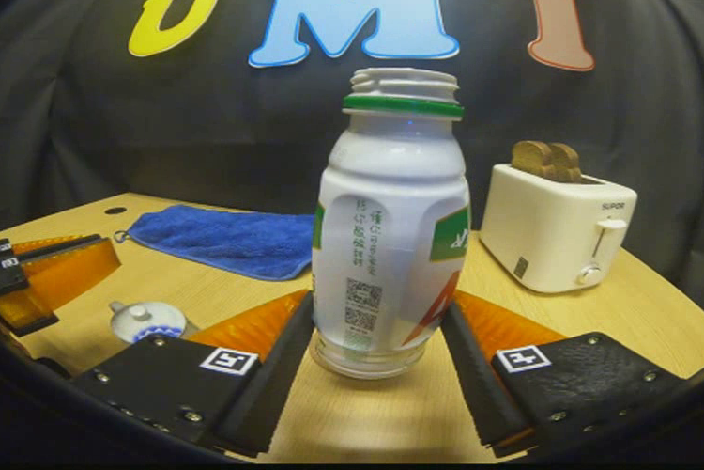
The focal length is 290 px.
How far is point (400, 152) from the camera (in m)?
0.087
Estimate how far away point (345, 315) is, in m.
0.108
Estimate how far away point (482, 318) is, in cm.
10.5
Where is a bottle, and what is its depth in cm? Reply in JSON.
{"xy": [390, 215], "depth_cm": 8.7}
